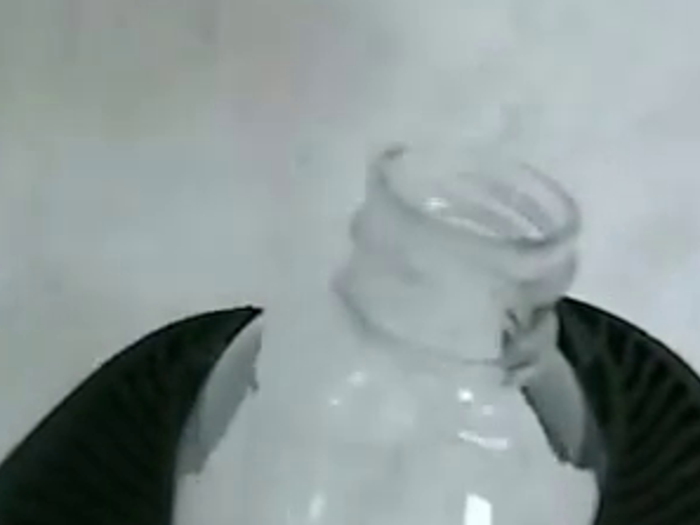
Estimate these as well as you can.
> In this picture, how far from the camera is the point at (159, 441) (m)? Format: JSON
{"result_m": 0.110}
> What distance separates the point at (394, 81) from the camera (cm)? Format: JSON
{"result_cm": 16.9}
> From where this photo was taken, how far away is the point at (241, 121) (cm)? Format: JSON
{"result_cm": 16.8}
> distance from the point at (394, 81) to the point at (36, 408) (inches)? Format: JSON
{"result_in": 3.0}
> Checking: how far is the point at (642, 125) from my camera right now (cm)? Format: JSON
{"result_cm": 17.2}
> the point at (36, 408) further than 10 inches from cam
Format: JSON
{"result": false}
